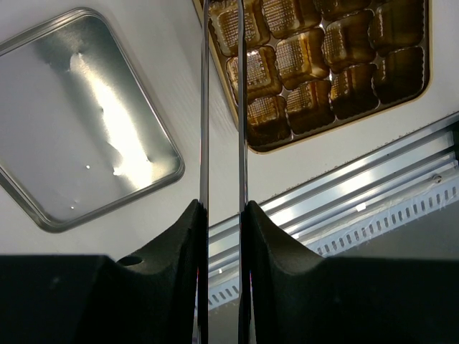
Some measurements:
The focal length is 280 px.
If the silver lid located at <44, 208> were picked up and set down at the gold tin located at <424, 65>, it would have traveled across the image to the right.
Toward the silver lid located at <44, 208>, the gold tin located at <424, 65> must move in the image in this vertical direction: down.
Increasing the gripper's distance from the aluminium rail located at <358, 186> requires a lateral move to the left.
Vertical direction in the photo, the aluminium rail located at <358, 186> to the gold tin located at <424, 65>: up.
